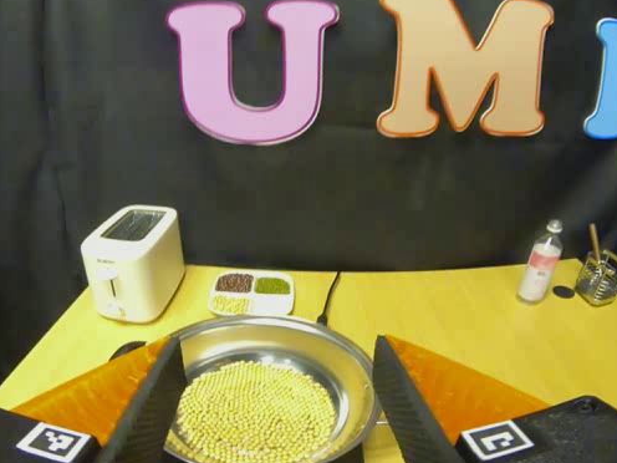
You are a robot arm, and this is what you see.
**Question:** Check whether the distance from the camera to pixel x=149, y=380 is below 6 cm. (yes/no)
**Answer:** no

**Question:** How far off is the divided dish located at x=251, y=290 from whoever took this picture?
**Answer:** 74 cm

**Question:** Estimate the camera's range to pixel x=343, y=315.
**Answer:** 70 cm

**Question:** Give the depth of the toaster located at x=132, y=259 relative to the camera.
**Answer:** 56 cm

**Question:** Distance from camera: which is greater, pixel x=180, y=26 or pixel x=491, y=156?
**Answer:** pixel x=491, y=156

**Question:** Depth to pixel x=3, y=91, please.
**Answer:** 57 cm

